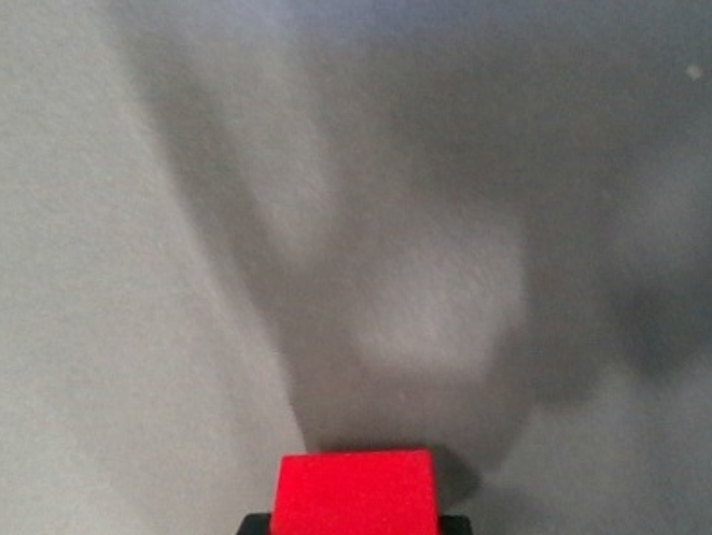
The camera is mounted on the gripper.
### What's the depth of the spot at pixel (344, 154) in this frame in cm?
12.9 cm

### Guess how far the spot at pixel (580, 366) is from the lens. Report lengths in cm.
14.0 cm

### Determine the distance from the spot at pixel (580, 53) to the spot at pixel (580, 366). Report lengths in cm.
6.1 cm

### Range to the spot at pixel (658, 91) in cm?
11.4 cm

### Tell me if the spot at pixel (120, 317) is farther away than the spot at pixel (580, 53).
Yes

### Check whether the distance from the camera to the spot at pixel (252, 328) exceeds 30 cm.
No

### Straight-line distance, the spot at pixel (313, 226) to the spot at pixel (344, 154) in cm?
1.6 cm

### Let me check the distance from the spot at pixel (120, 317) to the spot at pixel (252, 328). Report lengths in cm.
3.0 cm

